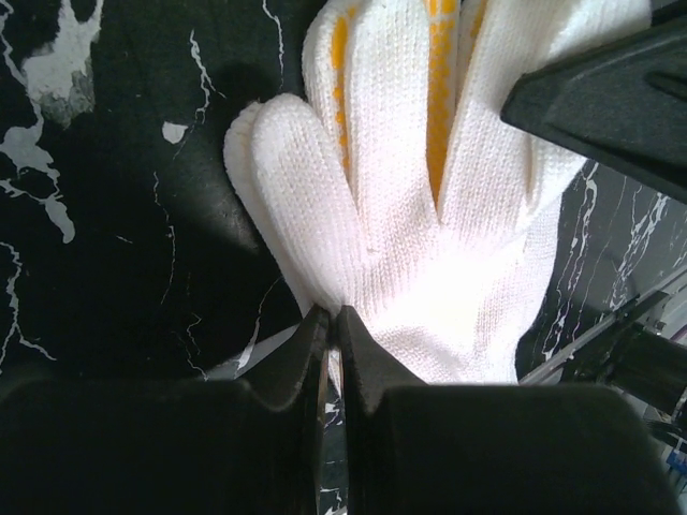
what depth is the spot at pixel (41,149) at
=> 89 millimetres.
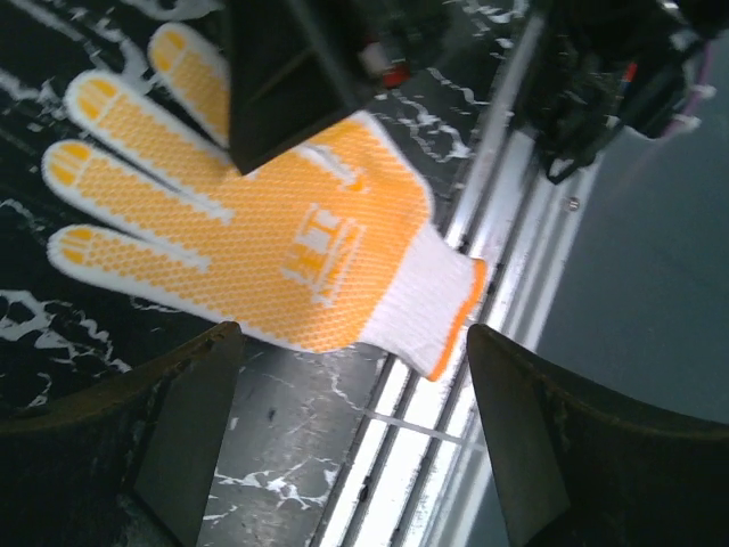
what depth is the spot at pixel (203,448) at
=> 108 millimetres.
